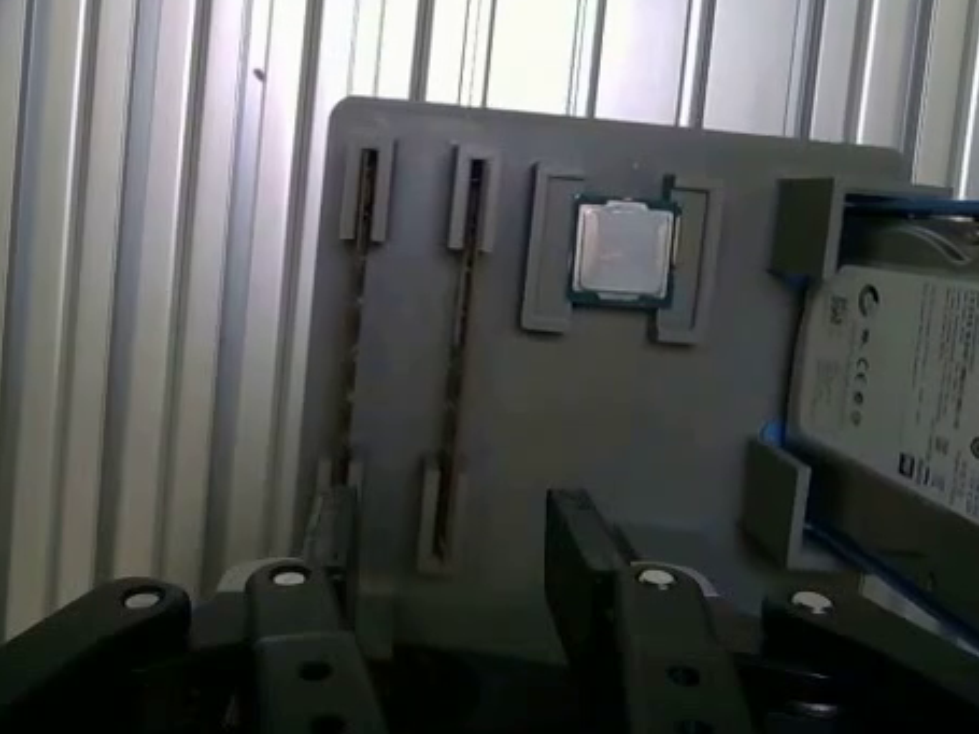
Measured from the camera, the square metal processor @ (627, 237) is 28.9 centimeters away.
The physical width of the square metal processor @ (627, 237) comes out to 3.3 centimeters.
